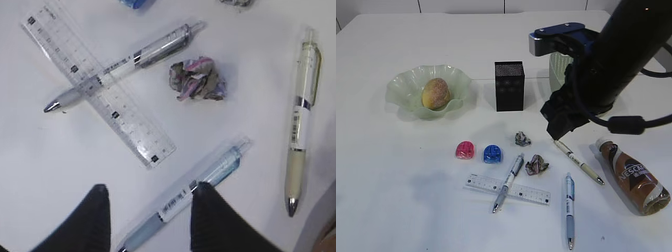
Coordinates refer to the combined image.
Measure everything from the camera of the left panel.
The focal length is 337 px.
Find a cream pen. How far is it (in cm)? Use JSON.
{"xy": [301, 122], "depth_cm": 26.5}
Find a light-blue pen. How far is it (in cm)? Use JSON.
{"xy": [184, 198], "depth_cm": 27.7}
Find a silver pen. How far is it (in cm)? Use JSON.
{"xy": [123, 66], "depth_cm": 27.8}
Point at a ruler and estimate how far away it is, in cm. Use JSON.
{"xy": [95, 80], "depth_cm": 27.9}
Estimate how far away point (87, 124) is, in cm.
29.2
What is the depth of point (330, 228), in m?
0.250
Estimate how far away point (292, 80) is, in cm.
27.4
